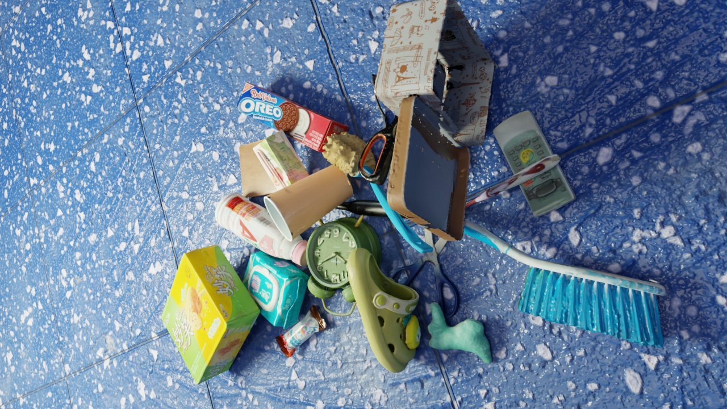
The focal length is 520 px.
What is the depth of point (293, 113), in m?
0.854
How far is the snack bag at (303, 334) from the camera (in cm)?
88.0
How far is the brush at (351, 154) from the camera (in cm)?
76.0
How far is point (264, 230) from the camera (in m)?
0.869
